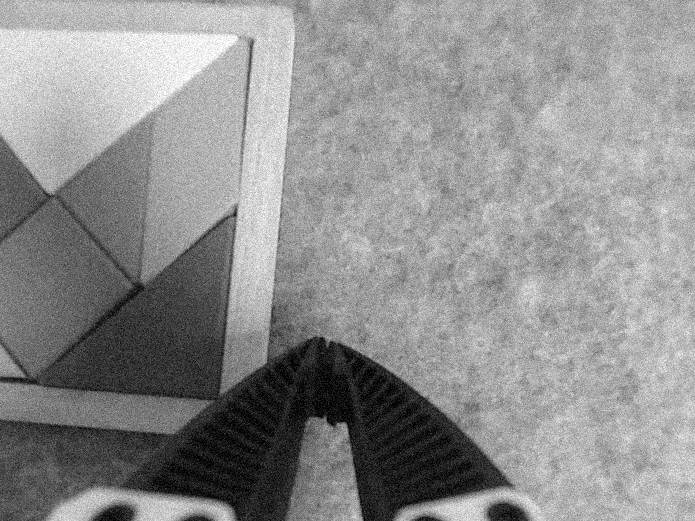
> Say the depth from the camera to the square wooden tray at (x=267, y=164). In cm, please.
13.5 cm.
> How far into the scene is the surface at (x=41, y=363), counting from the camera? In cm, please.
Around 12.8 cm.
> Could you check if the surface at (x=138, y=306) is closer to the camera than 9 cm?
No
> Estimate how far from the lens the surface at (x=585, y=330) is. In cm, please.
Around 13.2 cm.
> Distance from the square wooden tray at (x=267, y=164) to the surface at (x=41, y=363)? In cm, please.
Best guess: 7.9 cm.
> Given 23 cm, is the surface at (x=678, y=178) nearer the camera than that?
Yes
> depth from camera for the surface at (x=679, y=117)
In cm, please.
Roughly 13.8 cm from the viewpoint.
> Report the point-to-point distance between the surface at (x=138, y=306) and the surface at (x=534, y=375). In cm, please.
approx 10.7 cm
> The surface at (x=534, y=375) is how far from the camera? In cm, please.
Close to 13.1 cm.
